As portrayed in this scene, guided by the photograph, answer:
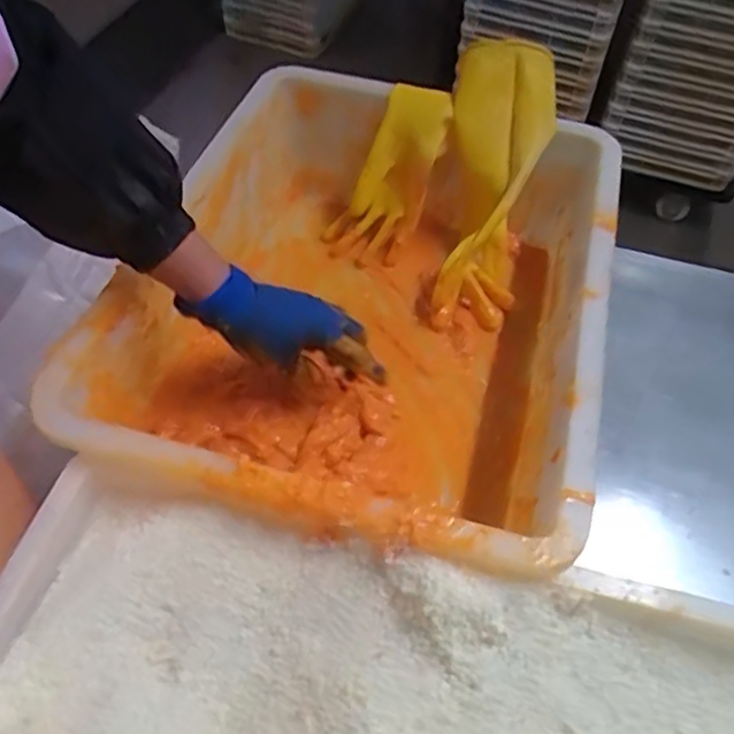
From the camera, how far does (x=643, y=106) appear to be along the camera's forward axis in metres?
1.94

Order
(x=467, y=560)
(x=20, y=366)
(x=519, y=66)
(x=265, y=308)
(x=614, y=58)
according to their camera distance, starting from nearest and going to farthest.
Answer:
(x=467, y=560) → (x=265, y=308) → (x=20, y=366) → (x=519, y=66) → (x=614, y=58)

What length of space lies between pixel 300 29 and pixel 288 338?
228.8 cm

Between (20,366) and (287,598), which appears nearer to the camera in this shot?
(287,598)

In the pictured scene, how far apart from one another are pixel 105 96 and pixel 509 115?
0.47m

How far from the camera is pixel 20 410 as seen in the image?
0.62 meters

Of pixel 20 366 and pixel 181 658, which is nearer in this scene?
pixel 181 658

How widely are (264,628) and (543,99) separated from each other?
59.6cm

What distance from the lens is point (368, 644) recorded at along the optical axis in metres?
0.44

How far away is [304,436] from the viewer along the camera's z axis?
0.60m

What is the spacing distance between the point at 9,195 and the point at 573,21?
1.66 m

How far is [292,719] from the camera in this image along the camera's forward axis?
16.93 inches

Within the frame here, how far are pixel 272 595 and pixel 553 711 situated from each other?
7.45 inches

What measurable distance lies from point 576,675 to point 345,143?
0.60 meters

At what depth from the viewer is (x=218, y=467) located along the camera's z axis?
44.5cm

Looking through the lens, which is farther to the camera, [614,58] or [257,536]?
[614,58]

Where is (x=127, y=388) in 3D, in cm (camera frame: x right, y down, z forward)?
(-19.4, 1.7, 57.3)

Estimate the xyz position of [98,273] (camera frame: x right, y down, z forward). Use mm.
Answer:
(-278, -97, 732)

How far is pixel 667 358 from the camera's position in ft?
2.33

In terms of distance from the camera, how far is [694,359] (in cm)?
70.8

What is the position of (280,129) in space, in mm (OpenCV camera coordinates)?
(-97, -265, 788)

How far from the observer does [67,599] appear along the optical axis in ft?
1.45

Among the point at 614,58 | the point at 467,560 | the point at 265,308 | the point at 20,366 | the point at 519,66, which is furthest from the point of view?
the point at 614,58
